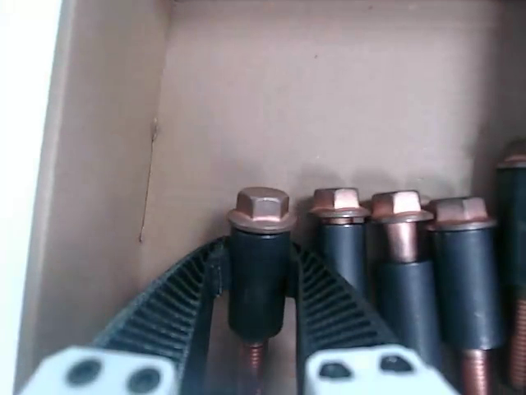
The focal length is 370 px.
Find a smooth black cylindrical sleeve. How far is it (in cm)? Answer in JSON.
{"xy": [260, 258], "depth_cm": 12.1}
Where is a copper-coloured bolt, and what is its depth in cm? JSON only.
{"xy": [260, 213], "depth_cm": 11.9}
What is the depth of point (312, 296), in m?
0.103
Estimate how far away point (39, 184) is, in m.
0.107
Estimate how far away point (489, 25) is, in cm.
14.6
